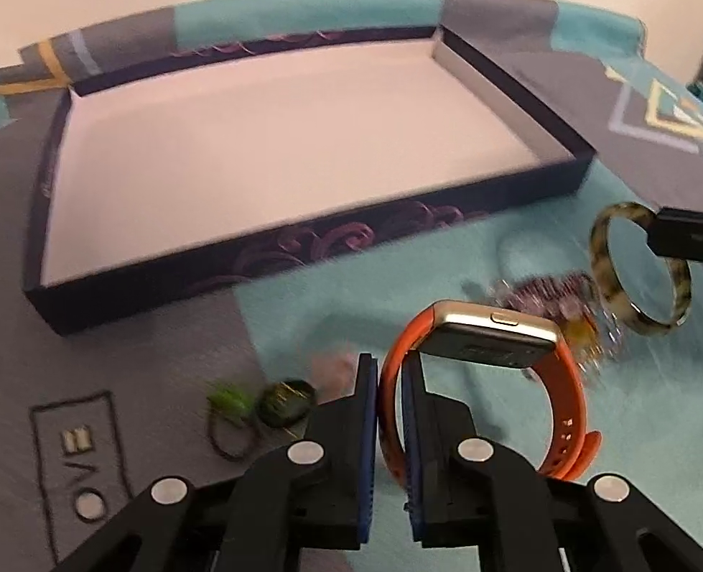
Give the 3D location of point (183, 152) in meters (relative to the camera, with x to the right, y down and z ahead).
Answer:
(-0.099, -0.076, 0.237)

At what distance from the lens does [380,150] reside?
24.9 cm

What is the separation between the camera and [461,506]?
0.067 meters

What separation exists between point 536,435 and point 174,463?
0.134 meters

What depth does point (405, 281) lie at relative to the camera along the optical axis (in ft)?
0.639

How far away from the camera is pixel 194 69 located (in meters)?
0.269

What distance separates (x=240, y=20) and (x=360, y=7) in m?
0.110

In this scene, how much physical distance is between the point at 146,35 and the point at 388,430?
1.142 feet

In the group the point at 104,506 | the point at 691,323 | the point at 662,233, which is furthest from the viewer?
the point at 691,323

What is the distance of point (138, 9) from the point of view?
0.287 metres

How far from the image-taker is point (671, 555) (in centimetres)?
4.4

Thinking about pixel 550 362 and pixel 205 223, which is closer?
pixel 550 362

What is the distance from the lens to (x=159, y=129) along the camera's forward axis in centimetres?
24.9

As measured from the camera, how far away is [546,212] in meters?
0.229

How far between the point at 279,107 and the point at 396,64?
0.114 meters

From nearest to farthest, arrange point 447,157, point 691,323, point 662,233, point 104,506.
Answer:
point 104,506
point 662,233
point 691,323
point 447,157

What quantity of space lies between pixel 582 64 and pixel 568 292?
331 millimetres

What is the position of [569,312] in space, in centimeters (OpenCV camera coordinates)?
(9.5, 1.3, 17.7)

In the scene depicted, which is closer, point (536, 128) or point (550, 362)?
point (550, 362)

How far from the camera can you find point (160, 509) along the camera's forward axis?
0.202ft

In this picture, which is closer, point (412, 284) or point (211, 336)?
point (211, 336)

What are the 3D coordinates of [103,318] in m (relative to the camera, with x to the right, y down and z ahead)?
(-0.106, 0.015, 0.167)

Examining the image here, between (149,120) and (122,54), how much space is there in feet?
0.346
